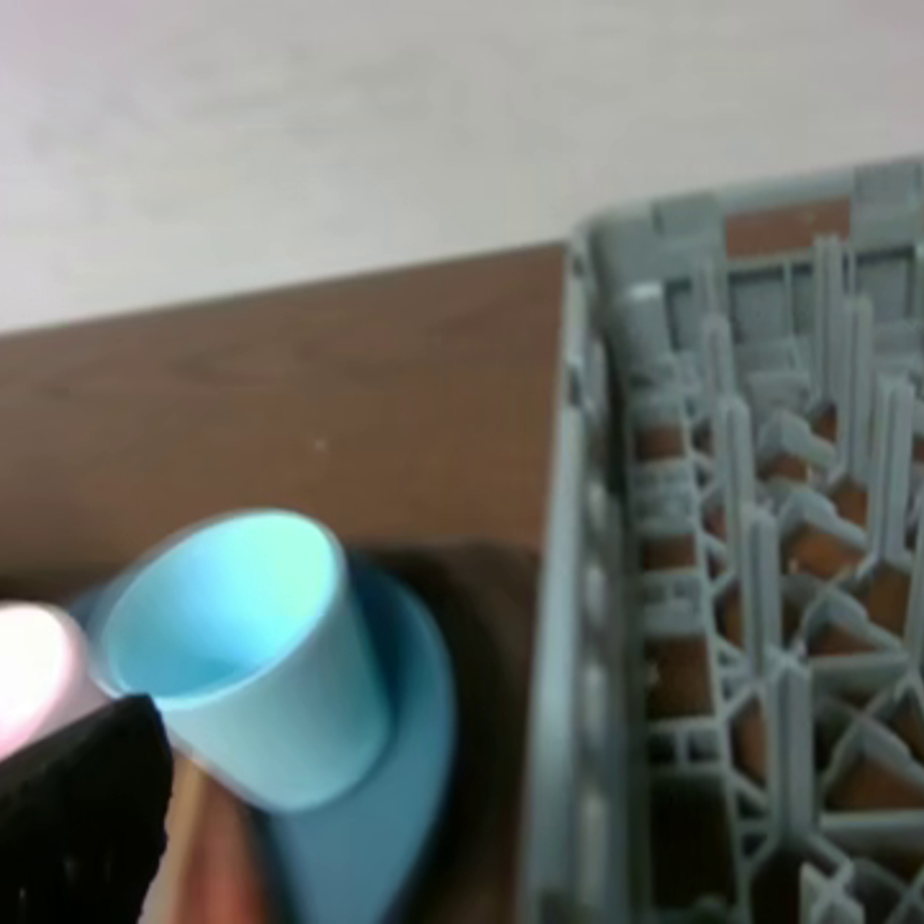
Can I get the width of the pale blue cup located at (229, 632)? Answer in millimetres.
Somewhere near 73 millimetres.
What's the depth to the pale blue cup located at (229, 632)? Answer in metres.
Around 0.290 metres.
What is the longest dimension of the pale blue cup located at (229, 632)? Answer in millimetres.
About 103 millimetres, I think.
